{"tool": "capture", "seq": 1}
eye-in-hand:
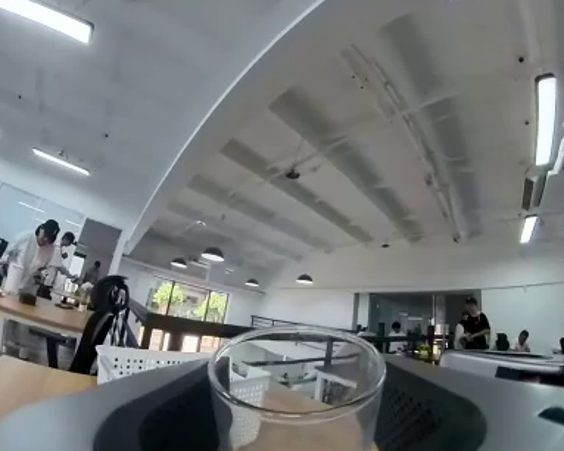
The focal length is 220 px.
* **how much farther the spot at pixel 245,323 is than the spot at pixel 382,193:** 3.34m
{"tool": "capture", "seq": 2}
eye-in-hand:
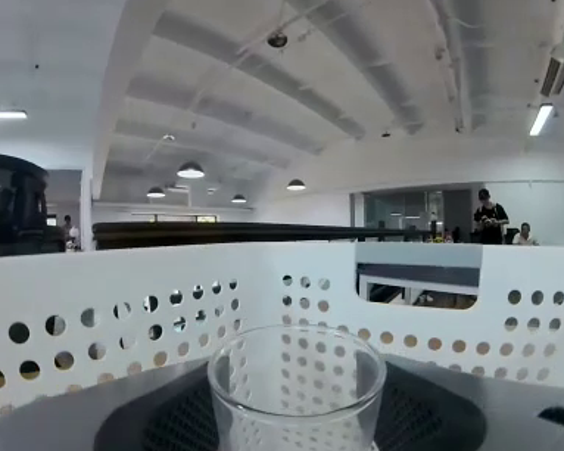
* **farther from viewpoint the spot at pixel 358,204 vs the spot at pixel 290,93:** the spot at pixel 358,204
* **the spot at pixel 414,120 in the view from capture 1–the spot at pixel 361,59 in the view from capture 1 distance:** 1.09m
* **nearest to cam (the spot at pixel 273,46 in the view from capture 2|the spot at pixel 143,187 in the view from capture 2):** the spot at pixel 273,46 in the view from capture 2
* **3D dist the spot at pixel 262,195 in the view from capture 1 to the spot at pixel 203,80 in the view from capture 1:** 3.09m
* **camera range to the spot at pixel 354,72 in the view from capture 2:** 3.61m
